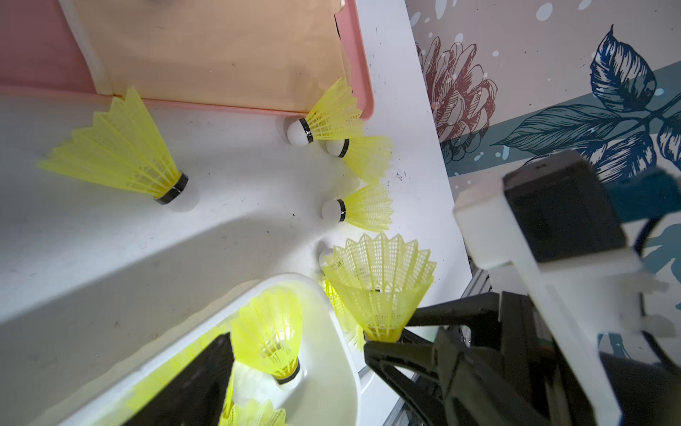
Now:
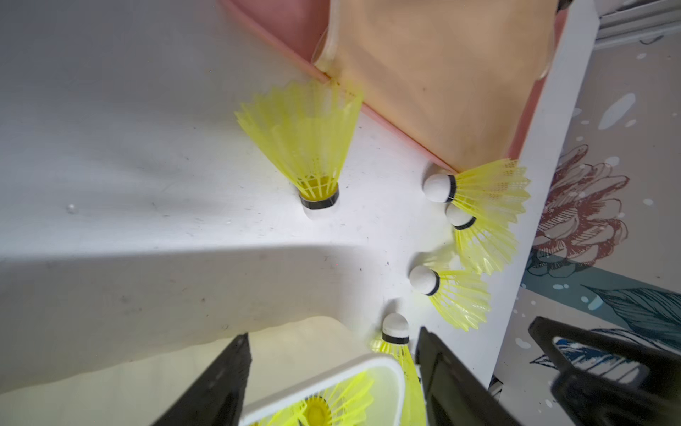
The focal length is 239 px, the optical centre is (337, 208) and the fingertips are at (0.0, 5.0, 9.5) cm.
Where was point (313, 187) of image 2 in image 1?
[150, 184]
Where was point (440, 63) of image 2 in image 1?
[235, 37]
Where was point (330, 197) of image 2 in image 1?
[174, 184]
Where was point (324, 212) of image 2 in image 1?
[196, 202]
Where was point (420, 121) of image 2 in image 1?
[247, 91]
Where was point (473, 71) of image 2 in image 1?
[273, 29]
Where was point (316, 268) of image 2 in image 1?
[219, 249]
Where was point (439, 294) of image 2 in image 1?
[355, 214]
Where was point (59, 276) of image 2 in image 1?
out of view
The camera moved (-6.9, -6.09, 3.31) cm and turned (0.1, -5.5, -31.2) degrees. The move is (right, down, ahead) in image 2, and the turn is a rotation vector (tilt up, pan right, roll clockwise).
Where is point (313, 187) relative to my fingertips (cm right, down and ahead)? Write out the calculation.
Same point in image 1: (150, 184)
Lens distortion: small
With the camera's turn undone = (150, 184) rotated by (-0.1, 5.5, 31.2) degrees = (220, 104)
Shift in x = 220 − 313 = -93 px
Pixels from centre = 220 − 337 = -117 px
Depth = (focal length × move right − pixels from centre × move ahead) / shift = (239 × (-6.9) − (-117) × 3.31) / (-93) = (-1649.1 − (-387.27)) / (-93) = -1261.83 / (-93) = 13.6 cm
Right of the camera = (x − centre x) × depth / focal length = (313 − 337) × 13.6 / 239 = -1.4 cm
Down from the camera = (y − centre y) × depth / focal length = (187 − 208) × 13.6 / 239 = -1.2 cm
Offset = (right, down, depth) − fingertips = (-1.4, -1.2, 13.6) − (0.0, 5.0, 9.5) = (-1.4, -6.2, 4.1) cm
Is that point where the fingertips would close? no
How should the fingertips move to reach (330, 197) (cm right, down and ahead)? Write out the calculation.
Same point in image 1: (174, 184)
Lens distortion: small
With the camera's turn undone = (174, 184) rotated by (-0.1, 5.5, 31.2) degrees = (238, 115)
Shift in x = 238 − 330 = -92 px
Pixels from centre = 238 − 337 = -99 px
Depth = (focal length × move right − pixels from centre × move ahead) / shift = (239 × (-6.9) − (-99) × 3.31) / (-92) = (-1649.1 − (-327.69)) / (-92) = -1321.41 / (-92) = 14.4 cm
Right of the camera = (x − centre x) × depth / focal length = (330 − 337) × 14.4 / 239 = -0.4 cm
Down from the camera = (y − centre y) × depth / focal length = (197 − 208) × 14.4 / 239 = -0.7 cm
Offset = (right, down, depth) − fingertips = (-0.4, -0.7, 14.4) − (0.0, 5.0, 9.5) = (-0.4, -5.7, 4.9) cm
Is that point where the fingertips would close? no
